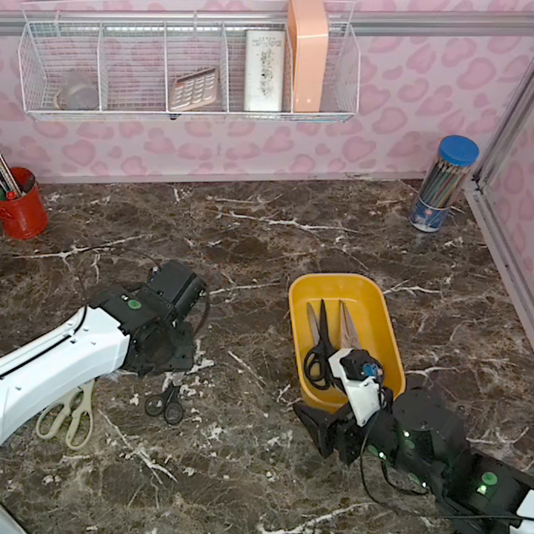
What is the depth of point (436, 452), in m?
0.615
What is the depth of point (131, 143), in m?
1.206
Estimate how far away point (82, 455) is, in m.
0.857
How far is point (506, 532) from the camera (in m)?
0.567
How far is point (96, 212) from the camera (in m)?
1.180
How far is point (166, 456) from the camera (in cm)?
85.6
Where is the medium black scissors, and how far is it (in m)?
(165, 404), 0.905 m
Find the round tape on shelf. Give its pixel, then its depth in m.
(75, 96), 0.952 m
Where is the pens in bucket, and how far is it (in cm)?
(7, 187), 110.2 cm
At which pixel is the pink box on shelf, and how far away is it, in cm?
(307, 20), 82.9 cm
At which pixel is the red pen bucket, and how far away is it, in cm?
(25, 217), 115.2 cm
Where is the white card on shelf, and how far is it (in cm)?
(264, 68), 94.4 cm
